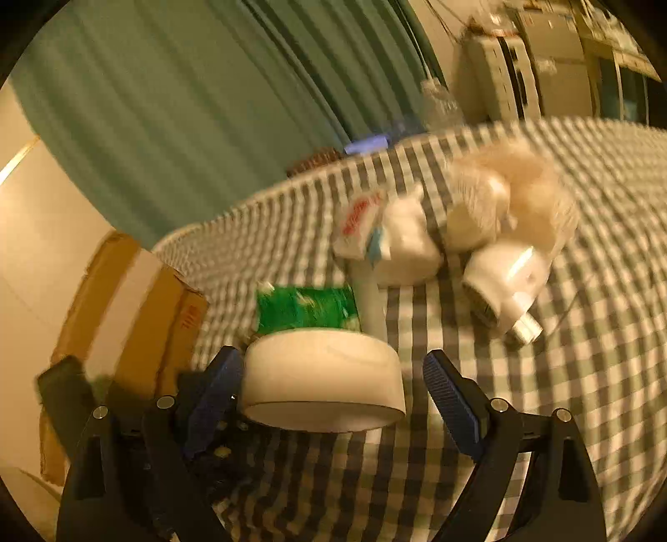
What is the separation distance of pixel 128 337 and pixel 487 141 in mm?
393

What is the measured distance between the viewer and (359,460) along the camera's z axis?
0.12 metres

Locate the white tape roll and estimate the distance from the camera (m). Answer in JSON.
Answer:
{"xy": [323, 382], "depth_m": 0.084}

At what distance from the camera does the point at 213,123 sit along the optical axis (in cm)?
83.0

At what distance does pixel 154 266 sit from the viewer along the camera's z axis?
0.22 metres

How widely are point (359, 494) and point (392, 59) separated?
1.88m

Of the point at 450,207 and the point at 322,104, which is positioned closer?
the point at 450,207

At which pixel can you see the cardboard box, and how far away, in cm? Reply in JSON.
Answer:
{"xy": [138, 300], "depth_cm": 19.6}

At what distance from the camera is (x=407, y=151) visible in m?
0.24

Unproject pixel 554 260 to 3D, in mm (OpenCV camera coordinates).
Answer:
(139, -11, 118)

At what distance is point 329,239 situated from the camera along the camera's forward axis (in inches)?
9.18

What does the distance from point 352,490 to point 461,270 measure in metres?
0.15

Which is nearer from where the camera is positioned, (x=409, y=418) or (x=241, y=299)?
(x=409, y=418)

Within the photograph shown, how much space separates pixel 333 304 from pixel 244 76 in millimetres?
1424

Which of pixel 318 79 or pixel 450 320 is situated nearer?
pixel 450 320

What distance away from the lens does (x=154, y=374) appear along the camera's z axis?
19.5 centimetres

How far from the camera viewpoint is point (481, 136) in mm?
201

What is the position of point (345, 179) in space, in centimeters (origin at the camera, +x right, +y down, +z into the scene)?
(1.2, -11.0, 27.4)

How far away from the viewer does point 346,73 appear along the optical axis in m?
1.33
